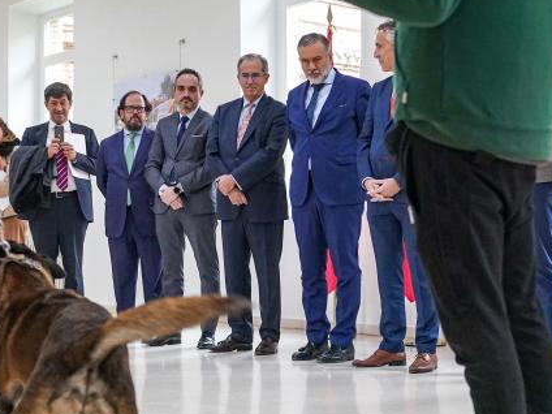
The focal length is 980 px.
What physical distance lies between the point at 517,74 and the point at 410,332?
5.13 m

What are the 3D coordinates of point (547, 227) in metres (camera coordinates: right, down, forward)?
(1.31, 0.10, 4.72)

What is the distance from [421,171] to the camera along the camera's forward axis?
1.93 meters

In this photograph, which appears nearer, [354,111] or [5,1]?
[354,111]

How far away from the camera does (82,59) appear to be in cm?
1033

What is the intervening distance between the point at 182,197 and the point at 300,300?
1997 millimetres

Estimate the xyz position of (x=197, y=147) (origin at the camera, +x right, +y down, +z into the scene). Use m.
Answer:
(-0.50, -0.38, 6.22)

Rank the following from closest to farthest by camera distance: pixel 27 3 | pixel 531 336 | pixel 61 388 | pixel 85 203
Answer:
pixel 61 388
pixel 531 336
pixel 85 203
pixel 27 3

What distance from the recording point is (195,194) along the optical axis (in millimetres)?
6212

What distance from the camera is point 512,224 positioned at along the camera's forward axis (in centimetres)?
203

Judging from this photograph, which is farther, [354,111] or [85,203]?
[85,203]

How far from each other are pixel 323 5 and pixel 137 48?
2.05 metres

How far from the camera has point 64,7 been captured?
37.5 ft

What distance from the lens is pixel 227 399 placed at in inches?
158

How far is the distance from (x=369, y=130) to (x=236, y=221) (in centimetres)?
111

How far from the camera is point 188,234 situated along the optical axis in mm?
6366

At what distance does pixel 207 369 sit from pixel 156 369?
27cm

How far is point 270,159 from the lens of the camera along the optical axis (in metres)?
5.77

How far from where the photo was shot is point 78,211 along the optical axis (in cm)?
649

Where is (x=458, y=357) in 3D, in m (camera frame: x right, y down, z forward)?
(0.37, 0.30, 1.95)

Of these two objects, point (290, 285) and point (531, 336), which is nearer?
point (531, 336)

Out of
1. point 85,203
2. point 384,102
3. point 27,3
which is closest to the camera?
point 384,102

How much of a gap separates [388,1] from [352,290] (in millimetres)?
3899
